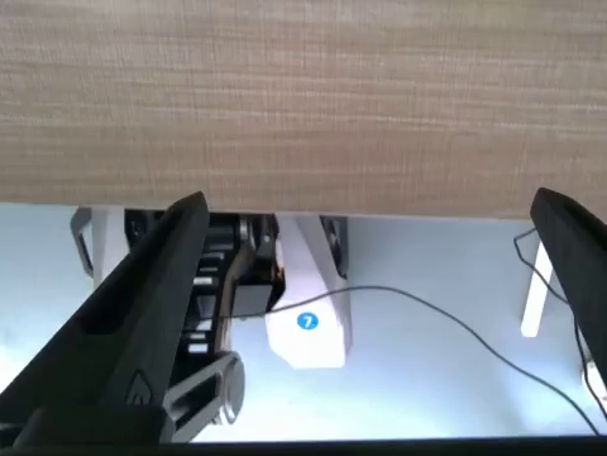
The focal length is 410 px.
* **the point at (441,146) camera depth:** 24.6 cm
* **distance camera to the point at (560,417):** 126.2 cm
* **the point at (89,155) z-depth:** 27.0 cm
* **the point at (460,242) distance from the point at (409,270):** 15.9 cm
* **true distance the point at (89,155) to the point at (481,313):** 112.9 cm
* **farther from lens, the point at (355,422) or the point at (409,270):** The point at (355,422)
